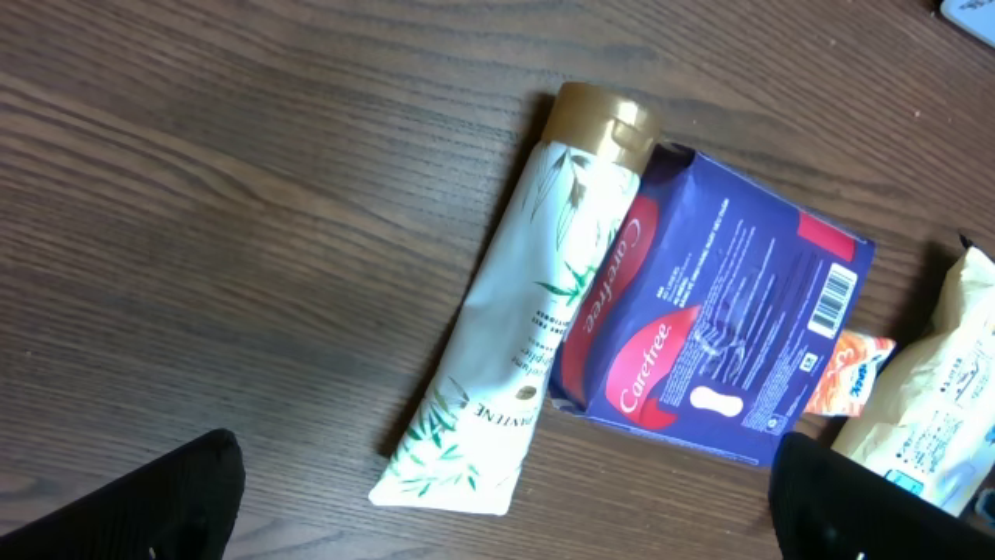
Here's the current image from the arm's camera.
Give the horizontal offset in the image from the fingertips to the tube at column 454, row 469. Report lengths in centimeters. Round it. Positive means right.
-2
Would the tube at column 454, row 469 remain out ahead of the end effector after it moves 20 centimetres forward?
no
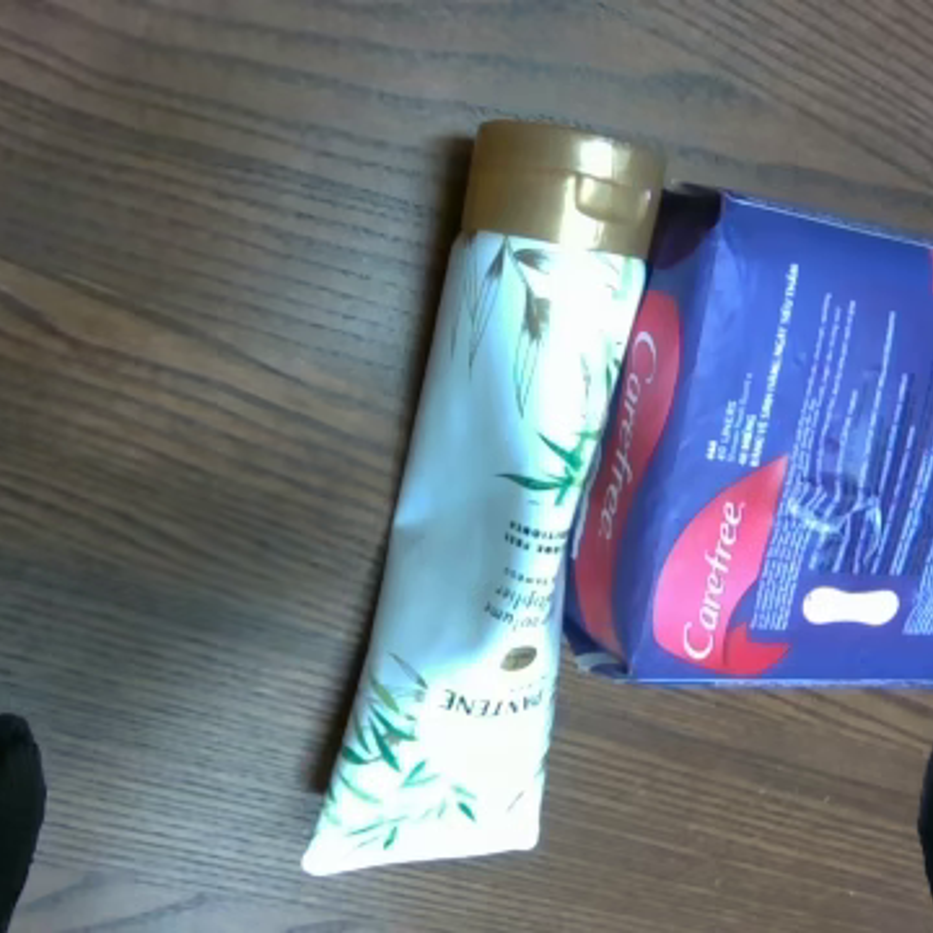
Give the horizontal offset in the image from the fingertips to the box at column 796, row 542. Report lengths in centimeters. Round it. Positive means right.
+8
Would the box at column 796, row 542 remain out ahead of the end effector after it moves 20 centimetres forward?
no
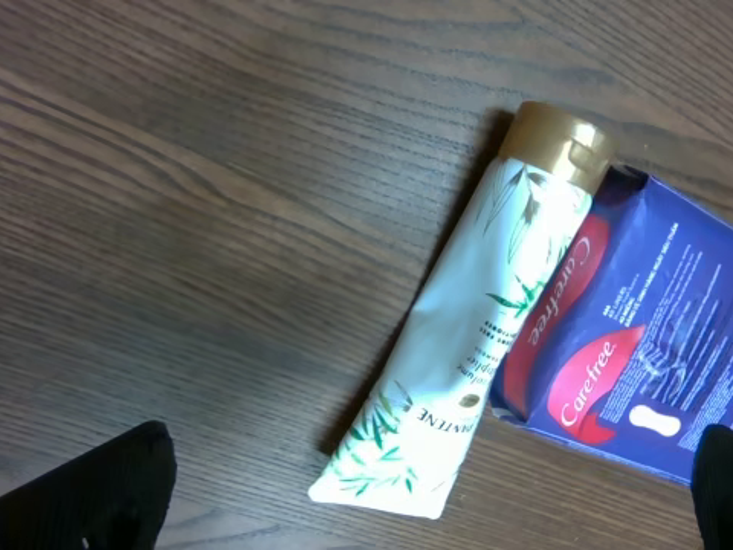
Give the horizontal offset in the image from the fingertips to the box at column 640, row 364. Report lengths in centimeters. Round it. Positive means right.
+9
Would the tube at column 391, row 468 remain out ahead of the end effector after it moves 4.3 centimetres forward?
yes
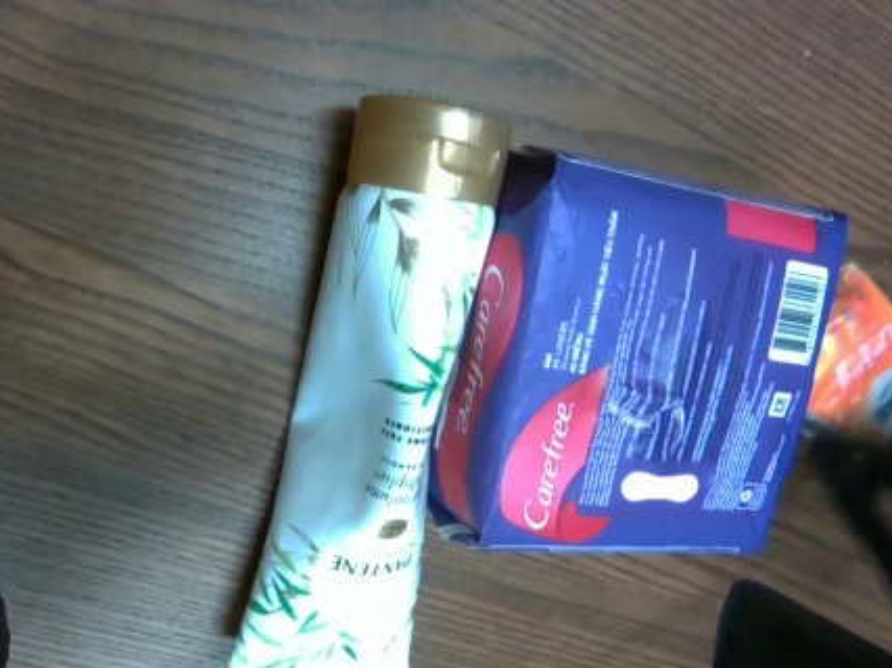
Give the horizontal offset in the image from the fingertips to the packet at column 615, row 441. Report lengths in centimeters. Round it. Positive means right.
+8
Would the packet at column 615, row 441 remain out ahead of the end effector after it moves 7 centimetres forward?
yes
